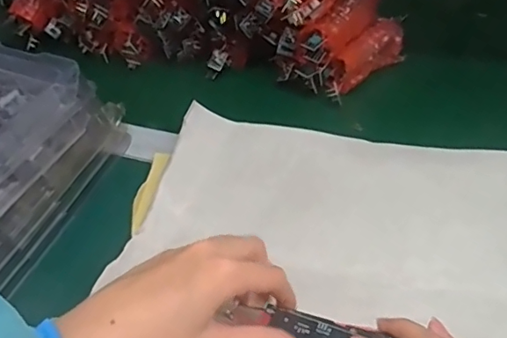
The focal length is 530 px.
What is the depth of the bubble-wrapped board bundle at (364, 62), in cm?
55.8
